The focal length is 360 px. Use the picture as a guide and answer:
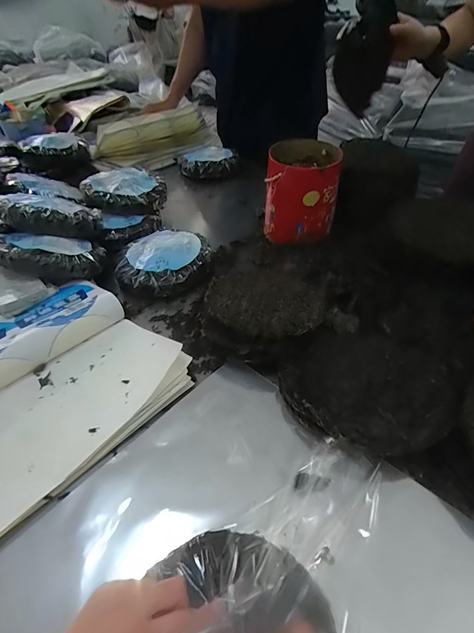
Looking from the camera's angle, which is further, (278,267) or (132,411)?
(278,267)

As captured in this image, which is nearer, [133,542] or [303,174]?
[133,542]

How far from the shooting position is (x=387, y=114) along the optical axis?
2042 millimetres

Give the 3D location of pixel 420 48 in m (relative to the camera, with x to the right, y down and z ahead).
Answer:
(0.379, -0.552, 0.751)

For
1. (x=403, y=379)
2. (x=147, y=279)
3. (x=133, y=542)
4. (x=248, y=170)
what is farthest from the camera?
(x=248, y=170)

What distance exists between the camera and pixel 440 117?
5.531ft

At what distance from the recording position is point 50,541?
415mm

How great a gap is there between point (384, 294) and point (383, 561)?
16.05 inches

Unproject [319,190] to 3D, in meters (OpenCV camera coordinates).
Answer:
(0.166, -0.255, 0.737)

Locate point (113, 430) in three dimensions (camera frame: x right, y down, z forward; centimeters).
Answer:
(-16.5, 15.3, 48.7)

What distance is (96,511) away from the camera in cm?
44.0

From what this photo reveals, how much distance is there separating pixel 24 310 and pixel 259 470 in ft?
1.536

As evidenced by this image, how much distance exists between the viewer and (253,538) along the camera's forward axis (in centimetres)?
36.8

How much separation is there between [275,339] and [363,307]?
0.575 feet

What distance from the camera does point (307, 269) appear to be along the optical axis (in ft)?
2.426

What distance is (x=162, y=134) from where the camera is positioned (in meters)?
1.230

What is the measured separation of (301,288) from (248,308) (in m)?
0.116

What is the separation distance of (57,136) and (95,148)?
11.2 centimetres

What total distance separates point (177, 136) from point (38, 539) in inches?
48.65

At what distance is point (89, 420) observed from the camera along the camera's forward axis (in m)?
0.493

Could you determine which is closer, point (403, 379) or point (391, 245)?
point (403, 379)

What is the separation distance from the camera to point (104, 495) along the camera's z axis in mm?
449

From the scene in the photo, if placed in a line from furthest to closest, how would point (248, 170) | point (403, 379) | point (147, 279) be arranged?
point (248, 170)
point (147, 279)
point (403, 379)
